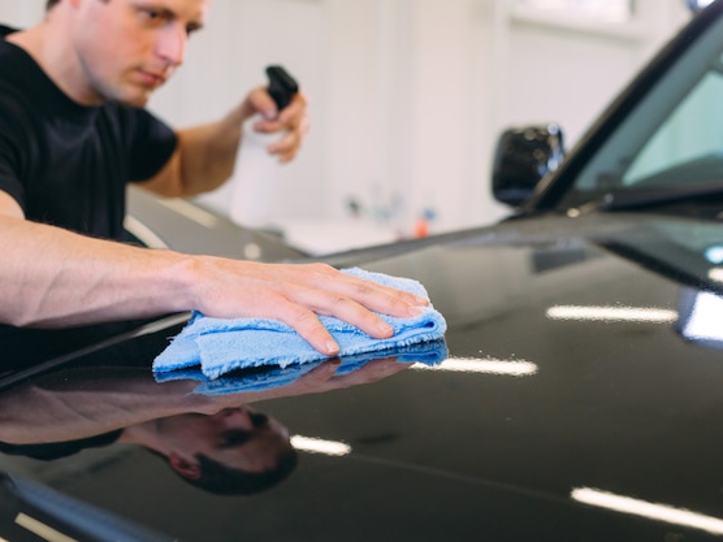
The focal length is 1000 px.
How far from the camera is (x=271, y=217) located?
5.48 m

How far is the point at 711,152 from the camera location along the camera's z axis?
1572 millimetres

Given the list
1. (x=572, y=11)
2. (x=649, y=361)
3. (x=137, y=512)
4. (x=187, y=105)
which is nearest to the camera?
(x=137, y=512)

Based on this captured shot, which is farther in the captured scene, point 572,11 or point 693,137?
point 572,11

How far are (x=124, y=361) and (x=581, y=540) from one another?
555 millimetres

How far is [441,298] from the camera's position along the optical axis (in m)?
1.05

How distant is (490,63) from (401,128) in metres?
0.78

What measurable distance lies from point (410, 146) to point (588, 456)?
545 cm

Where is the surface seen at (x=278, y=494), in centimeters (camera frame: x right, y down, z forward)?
(-5, 14, 61)

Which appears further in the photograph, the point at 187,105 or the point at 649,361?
the point at 187,105

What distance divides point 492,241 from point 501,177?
0.50 metres

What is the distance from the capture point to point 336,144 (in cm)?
577

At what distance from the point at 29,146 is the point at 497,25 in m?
4.97

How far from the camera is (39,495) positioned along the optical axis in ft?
2.22

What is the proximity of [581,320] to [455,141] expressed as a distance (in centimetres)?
546

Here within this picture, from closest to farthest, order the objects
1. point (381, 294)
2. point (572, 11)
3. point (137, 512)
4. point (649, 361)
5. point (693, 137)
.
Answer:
point (137, 512) → point (649, 361) → point (381, 294) → point (693, 137) → point (572, 11)

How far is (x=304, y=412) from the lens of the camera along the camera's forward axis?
2.41 ft

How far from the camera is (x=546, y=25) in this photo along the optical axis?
664 centimetres

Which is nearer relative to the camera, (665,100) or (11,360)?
(11,360)

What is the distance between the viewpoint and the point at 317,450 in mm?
662

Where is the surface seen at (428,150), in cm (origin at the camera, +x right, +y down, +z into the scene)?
(41, -74, 612)

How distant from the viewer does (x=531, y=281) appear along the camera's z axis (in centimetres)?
109

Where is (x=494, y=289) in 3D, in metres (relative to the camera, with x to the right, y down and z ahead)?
(0.14, 0.02, 1.07)
